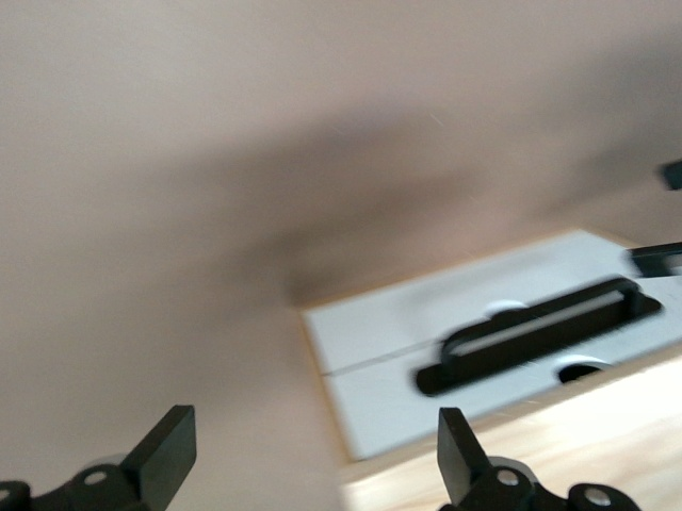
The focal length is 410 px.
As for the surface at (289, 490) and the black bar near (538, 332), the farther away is the surface at (289, 490).
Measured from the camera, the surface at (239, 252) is 37.3 cm away.
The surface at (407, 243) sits 41.9 cm from the camera.
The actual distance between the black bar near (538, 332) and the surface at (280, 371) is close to 25.7 cm.
